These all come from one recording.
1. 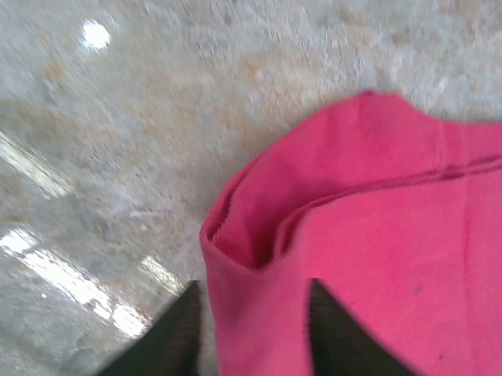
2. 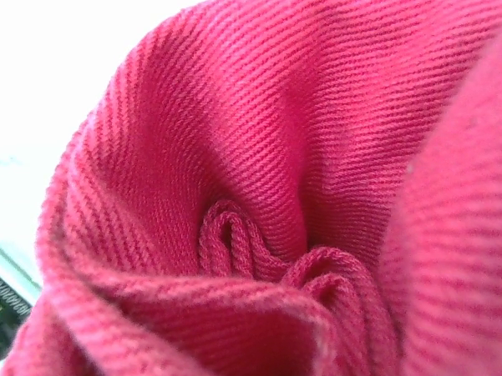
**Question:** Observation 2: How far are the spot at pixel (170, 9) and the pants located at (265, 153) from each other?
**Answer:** 2 inches

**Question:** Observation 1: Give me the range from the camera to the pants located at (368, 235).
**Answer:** 8 inches

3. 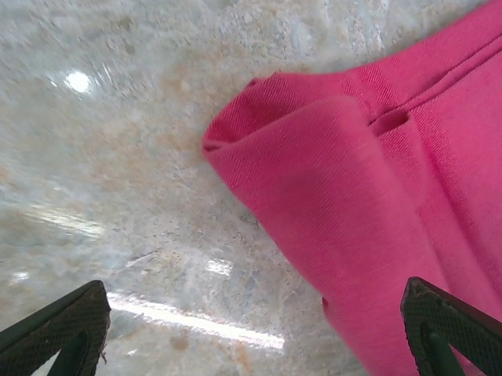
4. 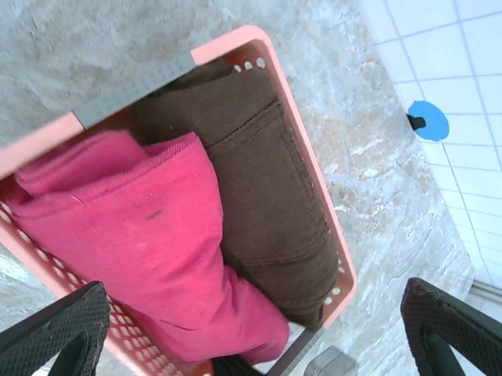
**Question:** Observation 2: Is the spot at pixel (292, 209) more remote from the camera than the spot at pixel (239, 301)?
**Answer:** Yes

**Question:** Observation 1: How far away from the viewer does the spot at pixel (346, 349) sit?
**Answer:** 2 inches

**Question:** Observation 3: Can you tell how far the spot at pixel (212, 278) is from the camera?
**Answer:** 8 inches

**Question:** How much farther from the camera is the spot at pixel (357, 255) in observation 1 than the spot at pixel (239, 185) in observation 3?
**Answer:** 2 inches

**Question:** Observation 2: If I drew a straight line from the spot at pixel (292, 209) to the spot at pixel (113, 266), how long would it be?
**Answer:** 2 inches

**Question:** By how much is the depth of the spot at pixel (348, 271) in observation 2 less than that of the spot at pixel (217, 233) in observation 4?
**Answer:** 5 inches

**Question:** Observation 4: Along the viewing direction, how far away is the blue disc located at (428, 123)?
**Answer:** 19 inches

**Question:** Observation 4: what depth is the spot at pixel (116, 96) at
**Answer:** 7 inches

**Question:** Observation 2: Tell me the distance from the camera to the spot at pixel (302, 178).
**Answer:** 3 inches

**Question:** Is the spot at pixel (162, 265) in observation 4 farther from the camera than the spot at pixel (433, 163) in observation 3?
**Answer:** No

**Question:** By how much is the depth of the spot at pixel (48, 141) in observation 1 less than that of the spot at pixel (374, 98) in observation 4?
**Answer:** 11 inches

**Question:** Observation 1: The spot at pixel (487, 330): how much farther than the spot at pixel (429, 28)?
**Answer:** 2 inches

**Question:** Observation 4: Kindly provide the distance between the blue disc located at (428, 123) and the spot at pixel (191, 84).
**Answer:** 17 inches

